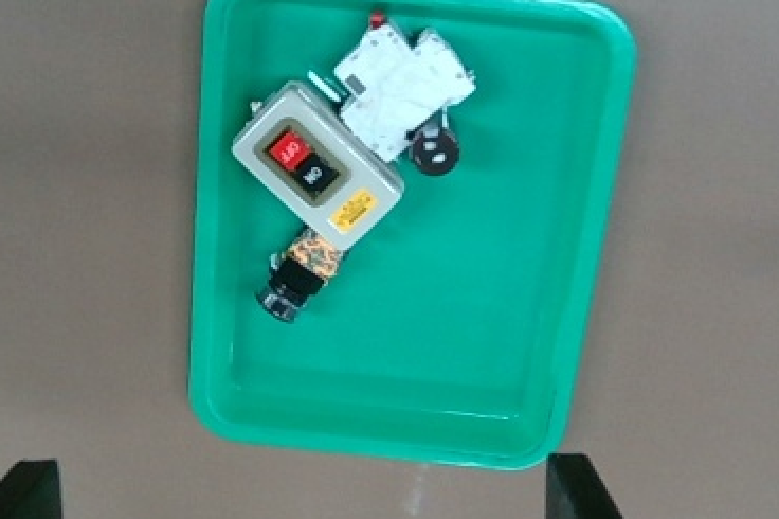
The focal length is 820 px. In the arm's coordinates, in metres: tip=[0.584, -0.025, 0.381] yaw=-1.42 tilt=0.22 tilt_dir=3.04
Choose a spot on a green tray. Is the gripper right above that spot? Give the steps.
Green tray: pixel (435, 352)
Where the gripper would land: (374, 89)
Error right in the picture ≈ 0.040 m
Error up in the picture ≈ -0.199 m
Picture right, in the arm's axes = (cos(yaw), sin(yaw)) = (cos(-1.42), sin(-1.42)) = (0.150, -0.989)
Picture up, in the arm's axes = (-sin(yaw), cos(yaw)) = (0.989, 0.150)
Move = error right × picture right + error up × picture up = 0.040 × (0.150, -0.989) + (-0.199) × (0.989, 0.150) = (-0.191, -0.069) m
New position = tip + move = (0.584, -0.025) + (-0.191, -0.069) = (0.393, -0.094) m
Distance to move = √((-0.191)² + (-0.069)²) = 0.203 m
Lined up (within 0.02 m)? 0.203 ≥ 0.02, so no
